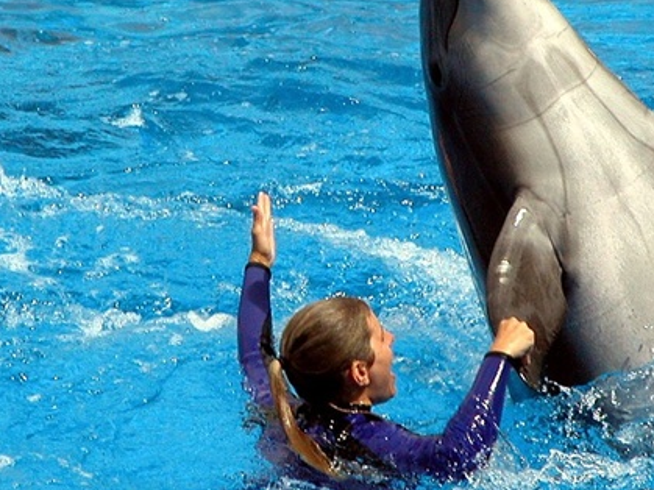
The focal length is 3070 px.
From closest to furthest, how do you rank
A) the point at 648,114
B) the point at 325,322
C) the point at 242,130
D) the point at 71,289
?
the point at 325,322
the point at 648,114
the point at 71,289
the point at 242,130

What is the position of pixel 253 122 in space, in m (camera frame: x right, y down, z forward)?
(-0.41, -0.68, 17.02)

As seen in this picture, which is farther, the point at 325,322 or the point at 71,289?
the point at 71,289

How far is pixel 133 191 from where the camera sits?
15.6 meters

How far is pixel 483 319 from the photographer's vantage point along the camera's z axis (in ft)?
42.7

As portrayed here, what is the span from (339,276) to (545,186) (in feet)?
11.6

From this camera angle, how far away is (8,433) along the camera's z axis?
1151 cm

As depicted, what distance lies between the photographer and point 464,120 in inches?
427

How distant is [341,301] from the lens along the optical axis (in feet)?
30.9

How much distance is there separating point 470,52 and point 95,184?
17.2 feet

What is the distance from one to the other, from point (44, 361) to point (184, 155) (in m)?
4.01

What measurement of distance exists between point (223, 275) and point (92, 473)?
3119 mm

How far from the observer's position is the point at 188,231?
1471cm

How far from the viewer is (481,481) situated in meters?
9.84

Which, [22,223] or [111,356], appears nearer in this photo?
[111,356]

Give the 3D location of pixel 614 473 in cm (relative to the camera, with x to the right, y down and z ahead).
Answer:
(96, 77, 1033)

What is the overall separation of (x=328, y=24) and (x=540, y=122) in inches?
365

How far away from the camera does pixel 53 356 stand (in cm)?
1260

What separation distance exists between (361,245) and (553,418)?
157 inches

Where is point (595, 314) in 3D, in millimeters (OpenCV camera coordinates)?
(907, 235, 10394)

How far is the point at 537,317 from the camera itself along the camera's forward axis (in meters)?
9.80

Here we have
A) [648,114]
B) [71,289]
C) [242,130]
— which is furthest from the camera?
[242,130]

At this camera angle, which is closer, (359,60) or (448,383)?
(448,383)
